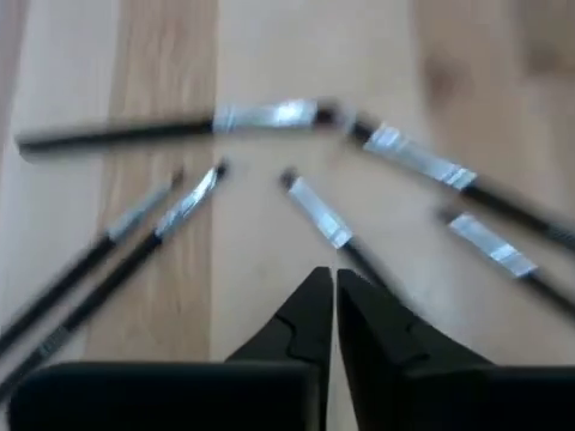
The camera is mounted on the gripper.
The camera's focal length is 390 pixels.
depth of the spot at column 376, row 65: 16.5 centimetres.
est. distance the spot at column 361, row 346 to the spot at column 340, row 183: 8.3 centimetres.
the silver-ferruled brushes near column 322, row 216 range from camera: 14.9 centimetres.
